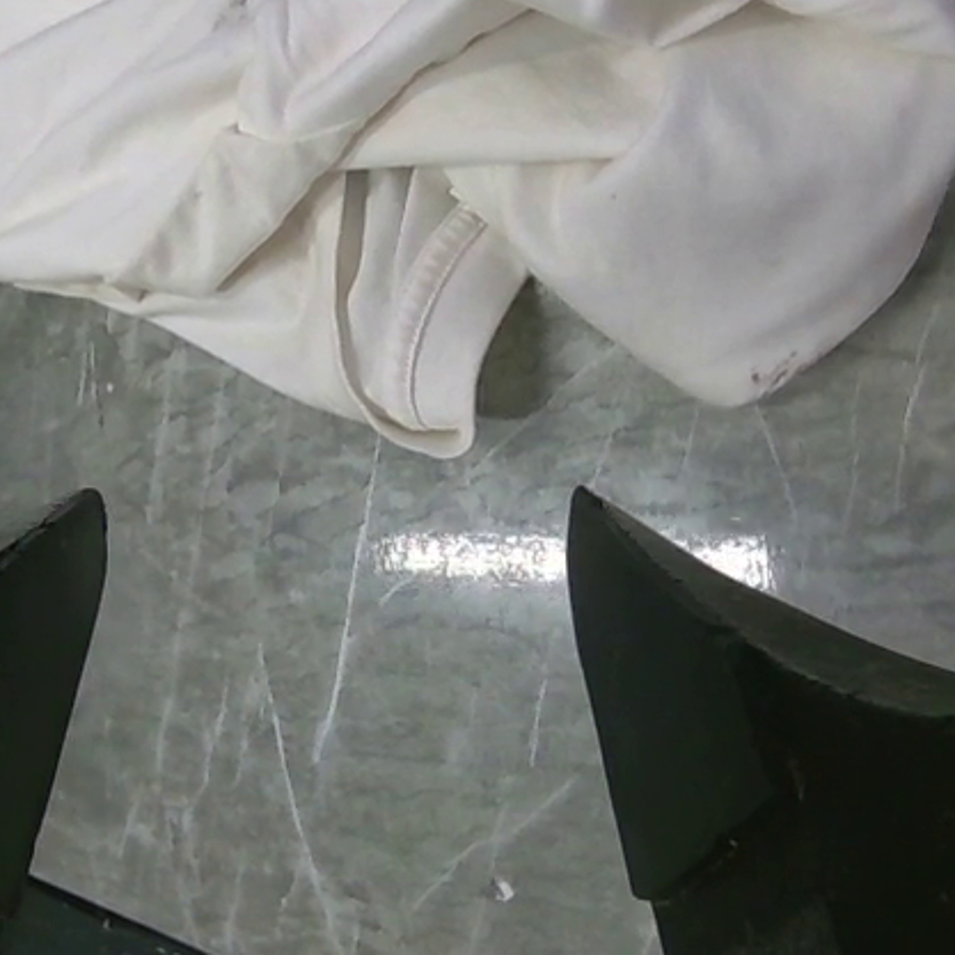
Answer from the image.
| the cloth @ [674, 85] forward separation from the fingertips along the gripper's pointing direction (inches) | 4 |
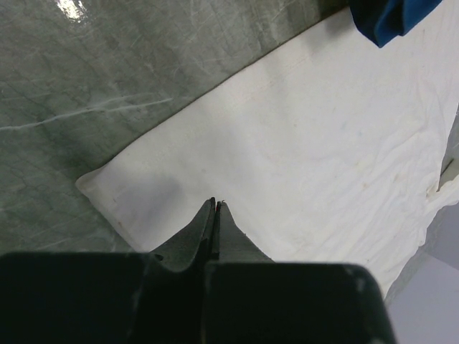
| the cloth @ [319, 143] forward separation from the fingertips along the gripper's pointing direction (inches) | 4 |
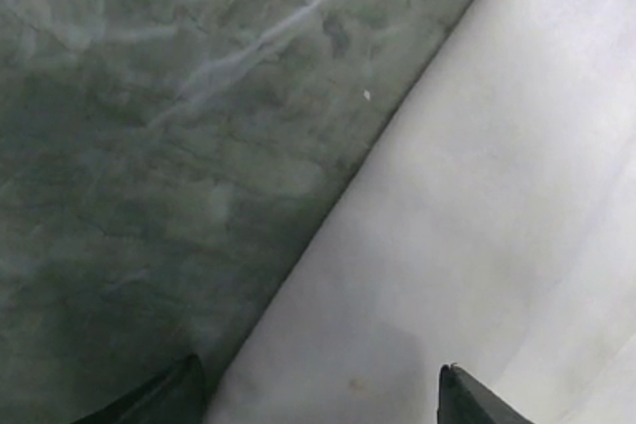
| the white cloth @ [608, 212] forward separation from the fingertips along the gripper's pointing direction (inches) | 2 |
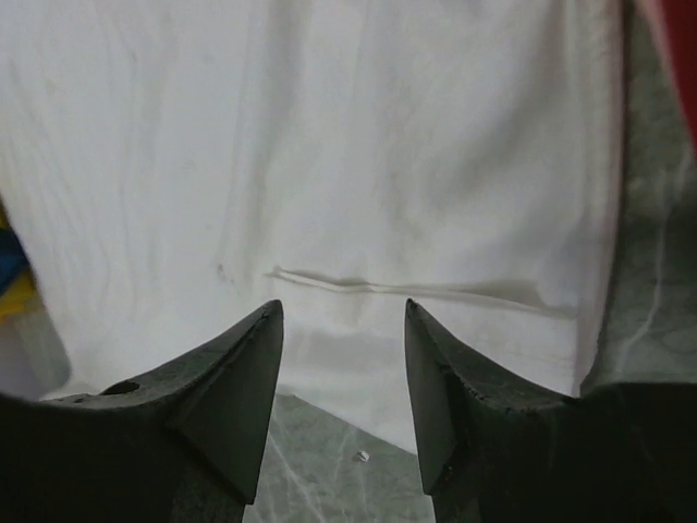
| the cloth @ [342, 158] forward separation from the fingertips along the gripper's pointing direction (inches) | 4 |
